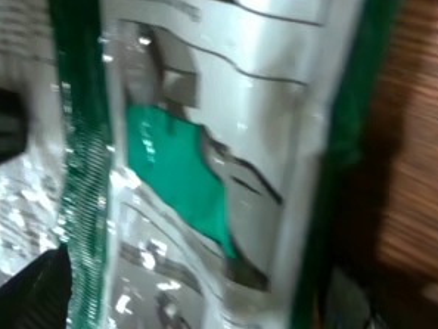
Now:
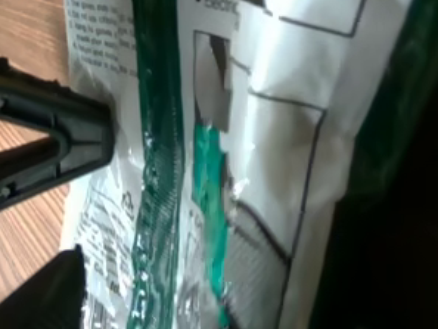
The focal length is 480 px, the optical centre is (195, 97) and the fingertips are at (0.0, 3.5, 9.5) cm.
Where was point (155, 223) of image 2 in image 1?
[80, 201]
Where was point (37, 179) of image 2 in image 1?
out of view
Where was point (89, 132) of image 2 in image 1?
[2, 122]
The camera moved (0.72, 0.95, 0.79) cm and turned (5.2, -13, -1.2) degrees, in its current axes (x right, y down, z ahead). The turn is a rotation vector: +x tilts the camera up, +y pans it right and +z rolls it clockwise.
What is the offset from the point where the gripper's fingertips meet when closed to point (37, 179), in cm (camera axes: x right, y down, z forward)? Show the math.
In image 1: out of view, so can't triangulate
Depth by eye ≈ 13.7 cm
Right of the camera = (x − centre x) × depth ÷ focal length = (37 − 195) × 13.7 ÷ 480 = -4.5 cm
Down from the camera = (y − centre y) × depth ÷ focal length = (179 − 97) × 13.7 ÷ 480 = 2.3 cm
Offset = (right, down, depth) − fingertips = (-4.5, 2.3, 13.7) − (0.0, 3.5, 9.5) = (-4.5, -1.2, 4.2) cm
Between the fingers? no
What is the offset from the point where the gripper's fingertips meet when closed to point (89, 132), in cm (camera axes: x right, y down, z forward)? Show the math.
In image 1: (2, 122)
Lens distortion: small
With the camera's turn undone = (2, 122) rotated by (-5.2, 13, 1.2) degrees = (118, 161)
Parallax in x = 118 − 89 = 29 px
Pixels from centre = 118 − 195 = -77 px
Depth = (focal length × move right − pixels from centre × move ahead) ÷ parallax = (480 × 0.72 − (-77) × 0.79) ÷ 29 = (345.6 − (-60.83)) ÷ 29 = 406.43 ÷ 29 = 14.0 cm
Right of the camera = (x − centre x) × depth ÷ focal length = (89 − 195) × 14.0 ÷ 480 = -3.1 cm
Down from the camera = (y − centre y) × depth ÷ focal length = (132 − 97) × 14.0 ÷ 480 = 1.0 cm
Offset = (right, down, depth) − fingertips = (-3.1, 1.0, 14.0) − (0.0, 3.5, 9.5) = (-3.1, -2.5, 4.5) cm
Between the fingers? no
